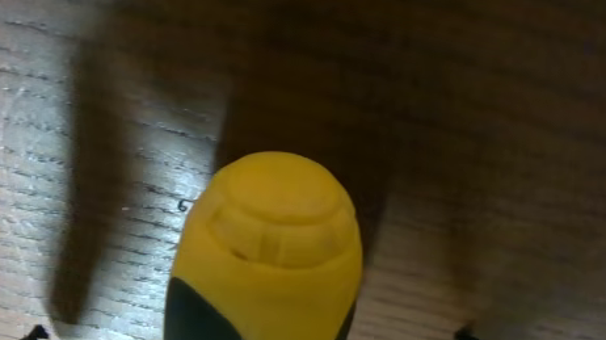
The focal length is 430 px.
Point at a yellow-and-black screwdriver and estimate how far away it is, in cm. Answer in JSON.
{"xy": [266, 268], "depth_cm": 5.2}
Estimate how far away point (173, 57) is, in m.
0.067
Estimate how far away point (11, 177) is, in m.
0.082
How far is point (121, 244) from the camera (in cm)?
8.8
